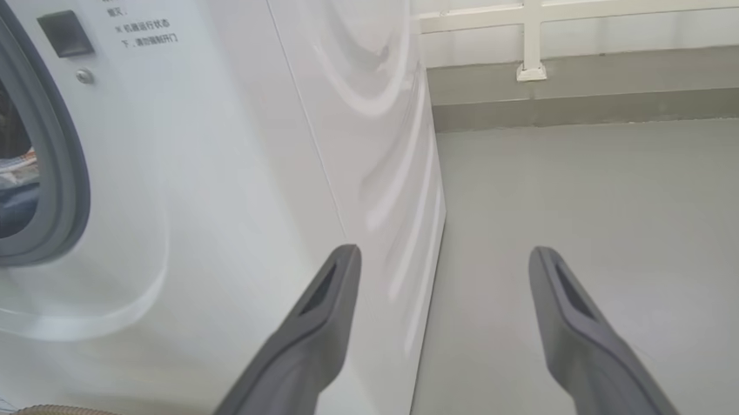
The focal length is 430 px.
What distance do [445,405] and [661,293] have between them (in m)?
0.350

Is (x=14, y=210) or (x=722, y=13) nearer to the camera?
(x=14, y=210)

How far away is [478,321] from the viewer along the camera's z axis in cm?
60.2

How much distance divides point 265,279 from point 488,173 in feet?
2.259

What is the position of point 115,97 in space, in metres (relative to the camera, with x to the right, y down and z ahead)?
(-0.140, -0.061, 0.260)

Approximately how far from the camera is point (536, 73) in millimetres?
1044

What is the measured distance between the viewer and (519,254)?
686mm

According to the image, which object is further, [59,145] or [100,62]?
[59,145]

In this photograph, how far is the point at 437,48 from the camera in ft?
3.884

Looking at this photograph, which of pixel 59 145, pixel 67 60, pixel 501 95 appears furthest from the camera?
pixel 501 95

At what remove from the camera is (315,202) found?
0.284 m

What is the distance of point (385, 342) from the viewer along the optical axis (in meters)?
0.410

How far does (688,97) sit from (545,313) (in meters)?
1.056

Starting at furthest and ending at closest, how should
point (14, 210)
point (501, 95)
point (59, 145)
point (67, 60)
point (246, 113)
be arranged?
point (501, 95), point (14, 210), point (59, 145), point (67, 60), point (246, 113)

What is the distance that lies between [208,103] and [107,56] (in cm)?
5.0

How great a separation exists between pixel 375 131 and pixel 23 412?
46.4 centimetres

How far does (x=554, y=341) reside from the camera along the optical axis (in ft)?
0.267

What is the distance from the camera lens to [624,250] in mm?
638

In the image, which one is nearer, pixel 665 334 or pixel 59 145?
pixel 59 145

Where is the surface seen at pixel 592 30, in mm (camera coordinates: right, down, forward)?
(591, -478, 1084)

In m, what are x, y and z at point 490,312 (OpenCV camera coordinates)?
(0.176, 0.155, 0.607)

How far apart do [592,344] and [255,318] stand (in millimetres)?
297

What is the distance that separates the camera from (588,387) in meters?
0.069
